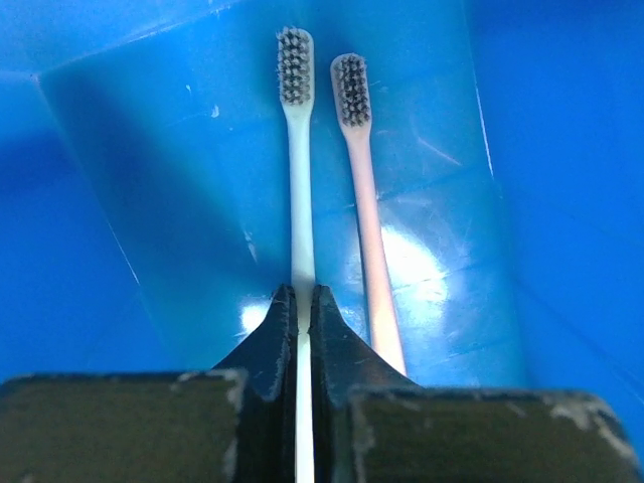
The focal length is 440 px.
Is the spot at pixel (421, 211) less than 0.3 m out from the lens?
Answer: Yes
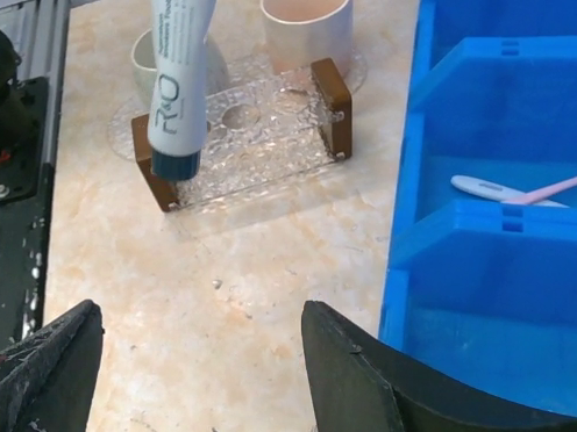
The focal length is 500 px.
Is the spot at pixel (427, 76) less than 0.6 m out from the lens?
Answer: Yes
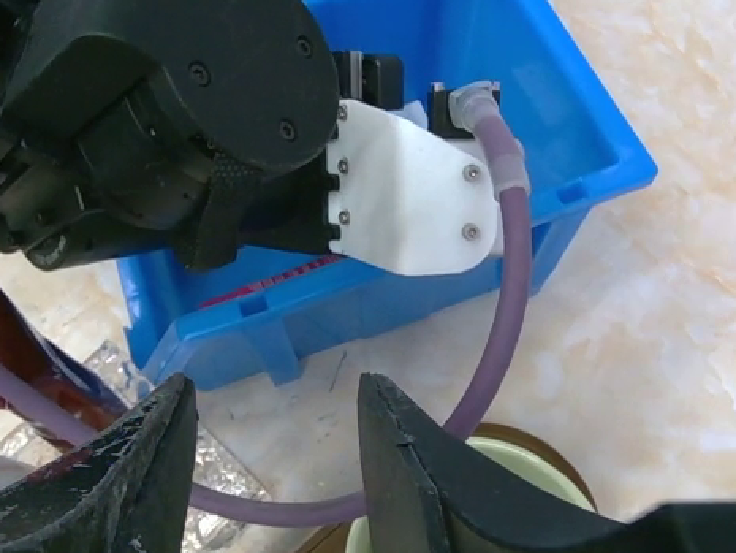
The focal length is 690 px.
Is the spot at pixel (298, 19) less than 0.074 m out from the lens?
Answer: No
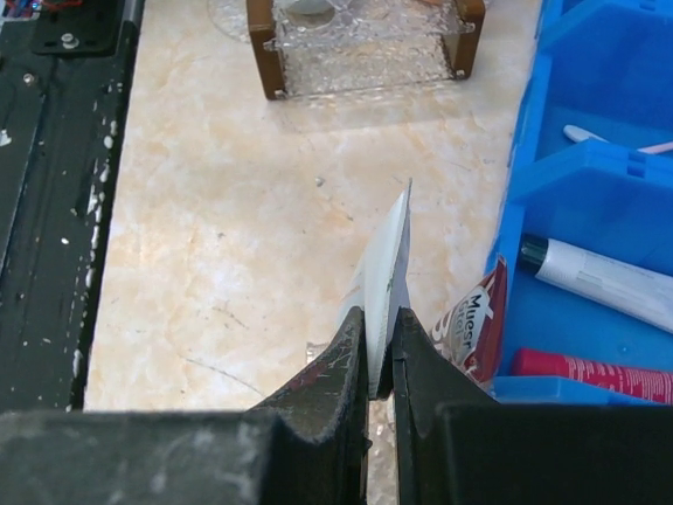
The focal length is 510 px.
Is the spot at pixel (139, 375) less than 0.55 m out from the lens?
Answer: Yes
